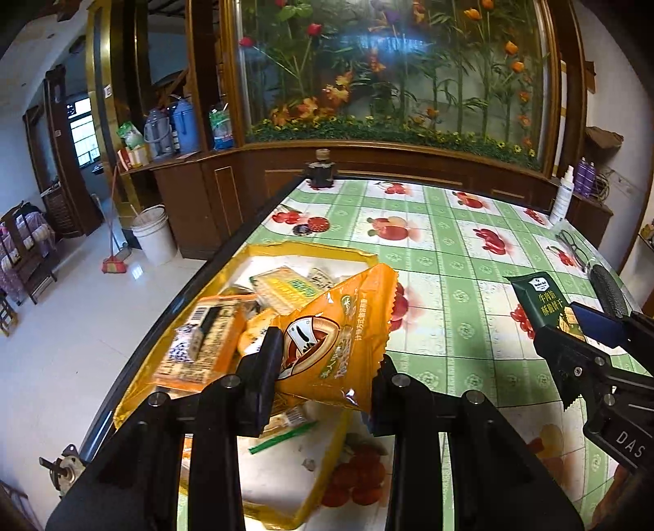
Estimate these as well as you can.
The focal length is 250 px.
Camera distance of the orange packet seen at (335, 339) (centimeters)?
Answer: 9.4 cm.
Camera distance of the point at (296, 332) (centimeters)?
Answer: 10.4 cm.
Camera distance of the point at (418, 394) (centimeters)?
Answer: 6.9 cm.
